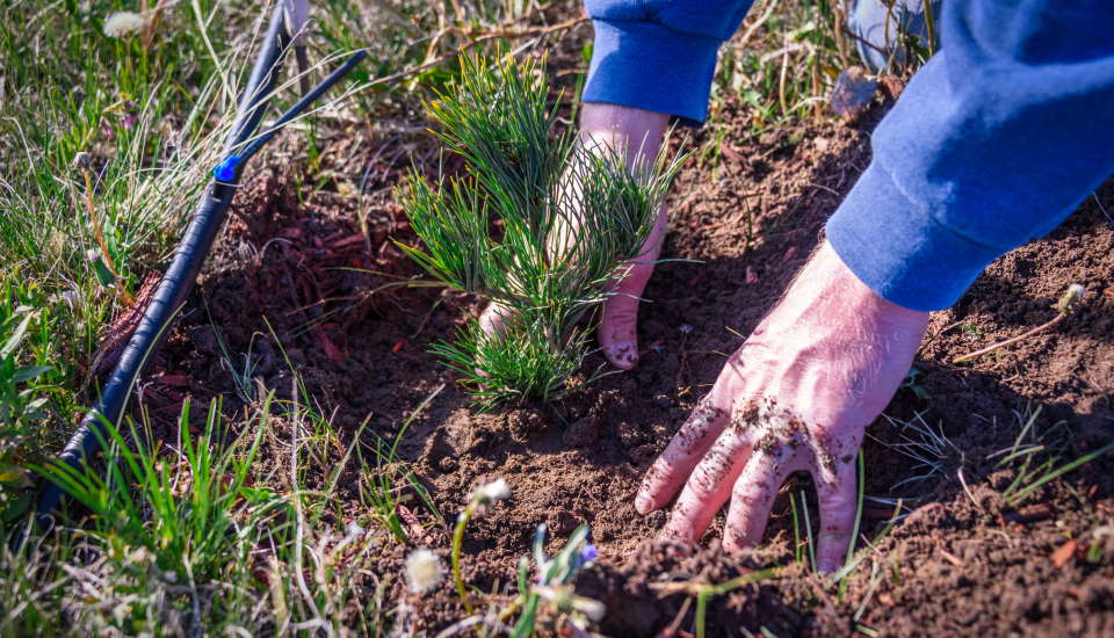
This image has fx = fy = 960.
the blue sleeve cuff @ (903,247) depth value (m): 0.545
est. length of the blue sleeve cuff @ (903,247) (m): 0.087
